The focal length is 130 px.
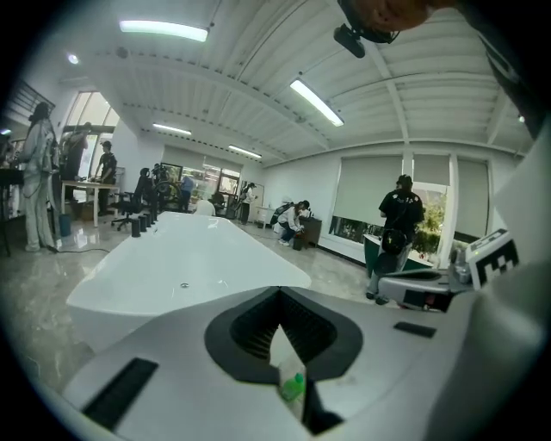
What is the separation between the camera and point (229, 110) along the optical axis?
2.448 meters

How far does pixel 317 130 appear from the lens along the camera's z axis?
2758 millimetres

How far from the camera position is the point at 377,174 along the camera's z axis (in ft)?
8.165

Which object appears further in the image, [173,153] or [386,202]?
[173,153]

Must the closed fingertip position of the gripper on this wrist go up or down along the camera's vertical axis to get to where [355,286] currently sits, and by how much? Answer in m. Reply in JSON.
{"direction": "down", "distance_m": 0.882}

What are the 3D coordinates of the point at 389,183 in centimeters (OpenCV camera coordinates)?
(244.5, -80.7, 227.9)

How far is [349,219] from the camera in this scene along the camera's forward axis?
2993 mm

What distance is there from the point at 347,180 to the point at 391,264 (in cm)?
255.2

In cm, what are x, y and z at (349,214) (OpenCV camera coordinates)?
(177.1, -16.5, 299.9)

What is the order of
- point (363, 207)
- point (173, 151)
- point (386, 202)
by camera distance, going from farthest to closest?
1. point (173, 151)
2. point (363, 207)
3. point (386, 202)

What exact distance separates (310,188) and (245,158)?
305.1 cm

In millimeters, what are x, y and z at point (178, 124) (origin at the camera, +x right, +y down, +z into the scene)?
(-2917, -2836, 2744)

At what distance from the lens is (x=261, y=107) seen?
2277mm

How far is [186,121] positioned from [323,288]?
5.016 m

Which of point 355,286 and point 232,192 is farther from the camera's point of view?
point 232,192

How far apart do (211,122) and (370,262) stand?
507.9 cm

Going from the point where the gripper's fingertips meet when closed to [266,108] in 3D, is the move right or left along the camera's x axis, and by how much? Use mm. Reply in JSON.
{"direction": "left", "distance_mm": 230}

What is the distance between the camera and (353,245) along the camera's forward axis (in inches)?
106.96

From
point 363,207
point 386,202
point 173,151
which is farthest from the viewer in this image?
point 173,151

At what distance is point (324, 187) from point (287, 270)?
344.9 centimetres

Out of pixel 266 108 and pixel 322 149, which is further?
pixel 322 149

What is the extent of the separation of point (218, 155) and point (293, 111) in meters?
3.514

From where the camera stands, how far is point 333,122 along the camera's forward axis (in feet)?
6.317

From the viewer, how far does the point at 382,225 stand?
2386mm

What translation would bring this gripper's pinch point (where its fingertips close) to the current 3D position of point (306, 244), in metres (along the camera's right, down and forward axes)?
(0.736, 0.569, 3.246)

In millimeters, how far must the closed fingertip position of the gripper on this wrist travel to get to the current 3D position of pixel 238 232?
1016

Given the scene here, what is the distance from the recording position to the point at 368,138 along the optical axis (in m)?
2.293
